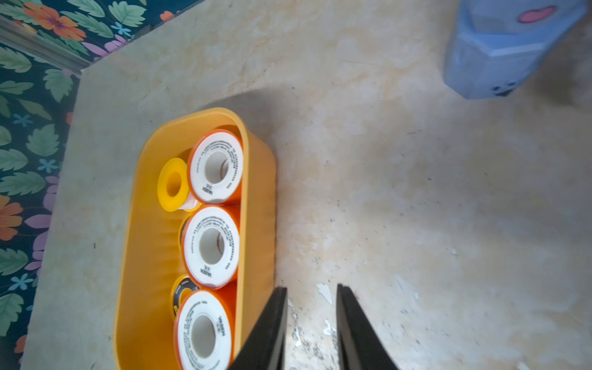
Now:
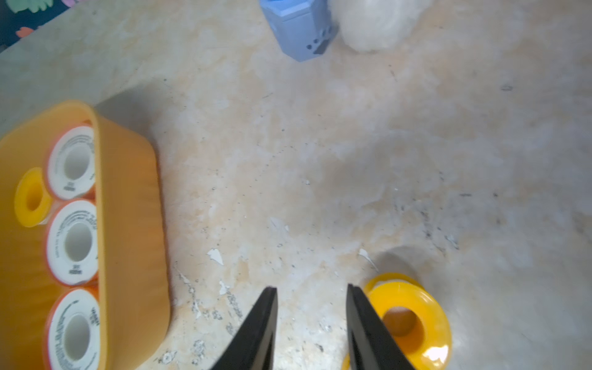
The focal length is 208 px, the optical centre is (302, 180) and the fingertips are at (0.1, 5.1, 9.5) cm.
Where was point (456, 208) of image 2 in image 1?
out of view
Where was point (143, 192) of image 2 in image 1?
[266, 208]
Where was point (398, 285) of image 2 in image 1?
out of view
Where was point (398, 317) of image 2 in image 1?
out of view
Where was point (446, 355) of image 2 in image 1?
out of view
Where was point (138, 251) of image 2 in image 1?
[262, 273]
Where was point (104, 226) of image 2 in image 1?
[245, 248]
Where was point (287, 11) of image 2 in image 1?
[502, 52]
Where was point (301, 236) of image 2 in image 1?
[435, 313]
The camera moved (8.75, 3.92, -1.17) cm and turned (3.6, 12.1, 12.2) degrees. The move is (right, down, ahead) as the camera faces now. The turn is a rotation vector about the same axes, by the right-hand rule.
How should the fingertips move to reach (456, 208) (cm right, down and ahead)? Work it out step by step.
In image 1: out of view, so can't triangulate
Estimated depth ≈ 16.1 cm
Right of the camera ≈ 11.9 cm
Down from the camera ≈ 2.0 cm
Offset = (right, down, depth) - fingertips = (11.9, 2.0, 16.1) - (0.1, 5.1, 9.5) = (11.8, -3.1, 6.6) cm
Between the fingers? no
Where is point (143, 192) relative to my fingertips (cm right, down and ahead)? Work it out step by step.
In image 1: (266, 208)
Lens distortion: small
Without the rotation = (266, 208) rotated by (-3.6, -12.1, -12.2) degrees = (227, 236)
Shift in x = 227 - 143 = 84 px
Pixels from centre = 227 - 302 = -75 px
Depth = (focal length × move right - pixels from centre × move ahead) / shift = (208 × 8.75 - (-75) × (-1.17)) / 84 = (1820 - 87.75) / 84 = 1732.25 / 84 = 20.6 cm
Right of the camera ≈ -15.9 cm
Down from the camera ≈ 1.1 cm
Offset = (right, down, depth) - fingertips = (-15.9, 1.1, 20.6) - (0.1, 5.1, 9.5) = (-16.0, -4.0, 11.1) cm
Between the fingers? no
